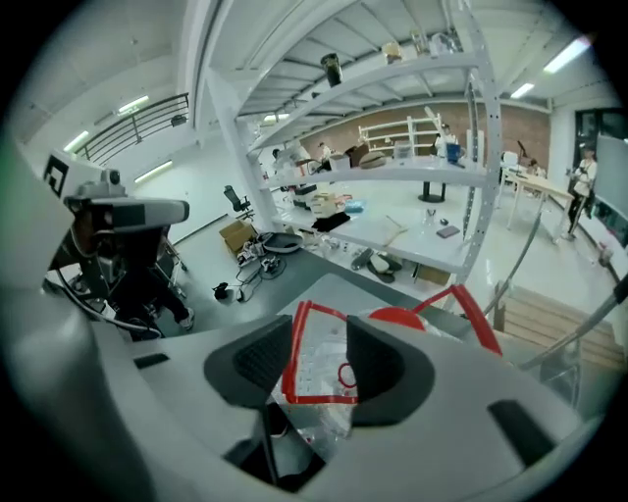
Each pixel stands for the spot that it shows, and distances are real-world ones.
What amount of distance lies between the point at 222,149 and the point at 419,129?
21.149ft

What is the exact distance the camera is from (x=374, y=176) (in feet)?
2.131

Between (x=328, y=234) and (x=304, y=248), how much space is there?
58.7cm

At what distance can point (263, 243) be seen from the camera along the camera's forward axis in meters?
1.596

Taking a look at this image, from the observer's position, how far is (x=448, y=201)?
2.180 meters

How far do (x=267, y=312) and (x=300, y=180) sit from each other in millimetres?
1014

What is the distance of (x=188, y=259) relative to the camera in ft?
7.955

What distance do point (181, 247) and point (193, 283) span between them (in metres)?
2.811

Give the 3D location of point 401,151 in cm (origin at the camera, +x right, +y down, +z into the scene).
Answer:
(46.3, -52.0, 66.0)

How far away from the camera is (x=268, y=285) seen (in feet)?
4.135

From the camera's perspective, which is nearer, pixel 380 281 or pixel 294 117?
pixel 294 117

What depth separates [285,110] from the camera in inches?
59.52

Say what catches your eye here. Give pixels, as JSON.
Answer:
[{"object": "red handle", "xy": [474, 312]}, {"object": "red cap", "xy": [398, 317]}]

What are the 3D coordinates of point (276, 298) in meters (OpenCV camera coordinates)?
(-0.319, 0.410, 1.114)

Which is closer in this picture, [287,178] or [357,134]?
[287,178]

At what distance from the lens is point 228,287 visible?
1386 millimetres

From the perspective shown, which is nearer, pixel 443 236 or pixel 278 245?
pixel 443 236

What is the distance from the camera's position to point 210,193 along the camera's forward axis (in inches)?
166.85
